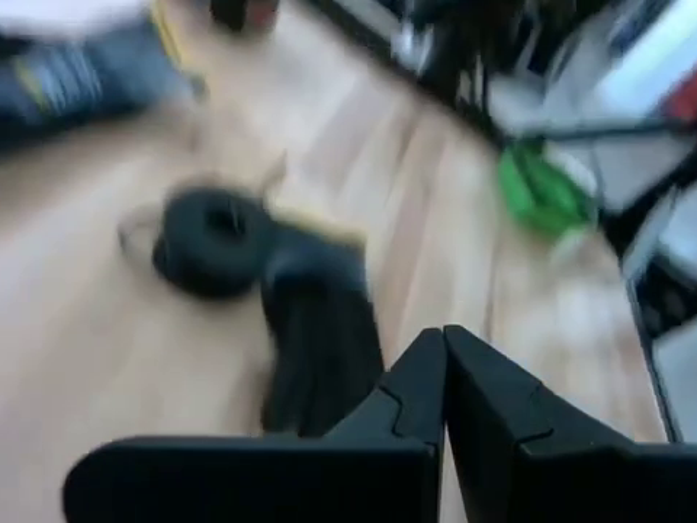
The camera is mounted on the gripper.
<question>How far away does pixel (311, 44) sit from the point where this was shot in centimeters? Answer in JSON.</question>
<answer>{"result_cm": 56.4}</answer>
<question>How far away does pixel (83, 439) sit from the point where this was shot in centimeters? Answer in JSON.</question>
<answer>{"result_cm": 21.2}</answer>
<question>How far away does pixel (53, 334) sit from the point where this was shot in centimeters? Answer in JSON.</question>
<answer>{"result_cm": 23.3}</answer>
<question>How far away does pixel (250, 74) sit from the point where this was shot in centimeters? Answer in JSON.</question>
<answer>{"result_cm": 45.6}</answer>
<question>How far away does pixel (231, 469) sit from the point where this was shot in centimeters? Answer in JSON.</question>
<answer>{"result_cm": 3.5}</answer>
<question>How far away does pixel (311, 246) sit from the point where this was shot in centimeters? Answer in JSON.</question>
<answer>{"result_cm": 32.9}</answer>
